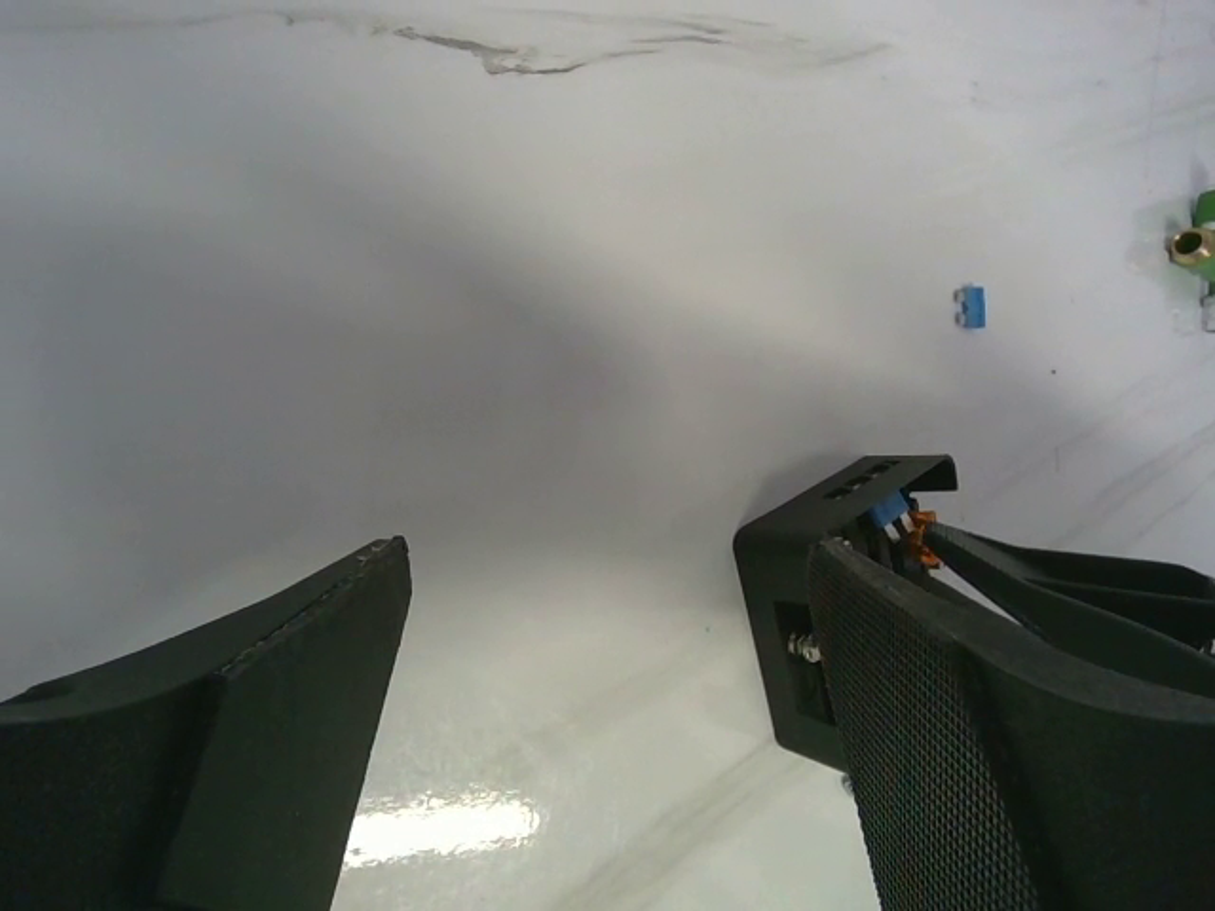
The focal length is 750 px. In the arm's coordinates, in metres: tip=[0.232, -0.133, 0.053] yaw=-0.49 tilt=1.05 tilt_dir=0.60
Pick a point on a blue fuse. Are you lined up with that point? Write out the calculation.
Blue fuse: pixel (972, 298)
Going straight down, the gripper lands at: (465, 530)
Error right in the image ≈ 0.253 m
Error up in the image ≈ 0.089 m
Image right, in the arm's axes = (cos(yaw), sin(yaw)) = (cos(-0.49), sin(-0.49)) = (0.882, -0.471)
Image up, in the arm's axes = (-sin(yaw), cos(yaw)) = (0.471, 0.882)
Move = error right × image right + error up × image up = 0.253 × (0.882, -0.471) + 0.089 × (0.471, 0.882) = (0.265, -0.041) m
Goal = tip + move = (0.232, -0.133) + (0.265, -0.041) = (0.497, -0.174) m
Length of the move = √(0.265² + (-0.041)²) = 0.268 m
Lined up (within 0.02 m)? 0.268 ≥ 0.02, so no
